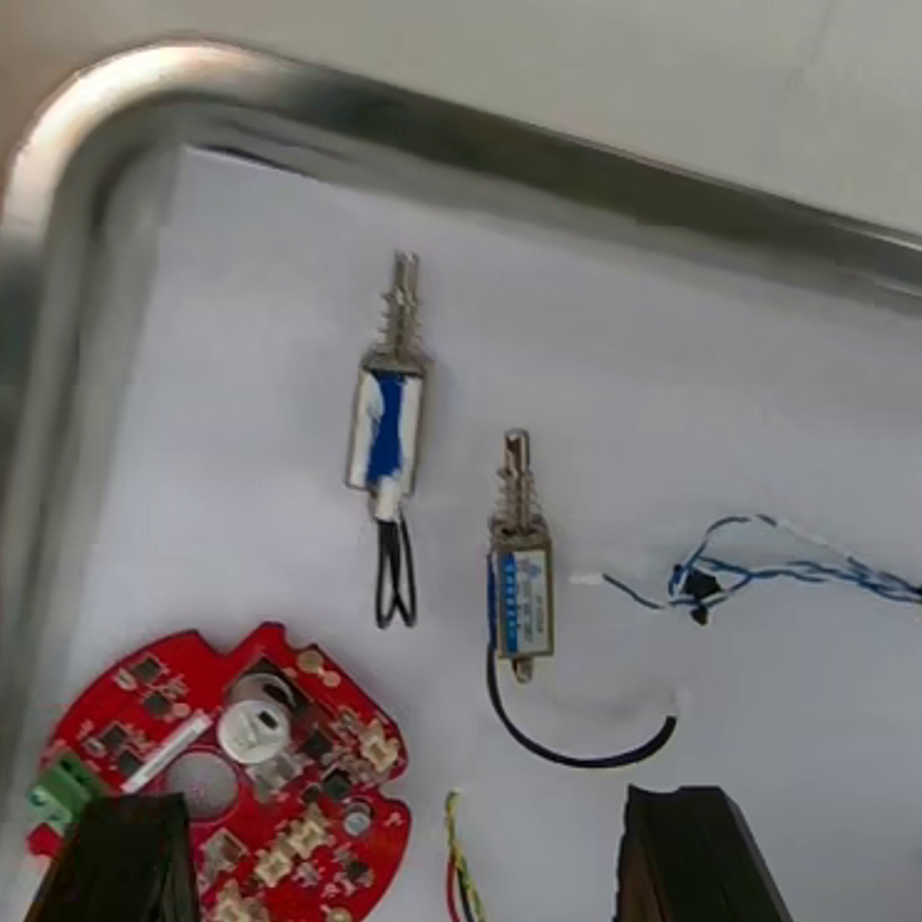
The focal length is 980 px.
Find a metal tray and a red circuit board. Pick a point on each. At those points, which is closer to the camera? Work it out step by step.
Metal tray: at (28, 488), depth ≈ 21.3 cm
Red circuit board: at (299, 851), depth ≈ 24.0 cm
Depths: 21.3 < 24.0
Closer: metal tray
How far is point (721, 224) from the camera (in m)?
0.201
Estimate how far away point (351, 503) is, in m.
0.234
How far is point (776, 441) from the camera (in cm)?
24.3
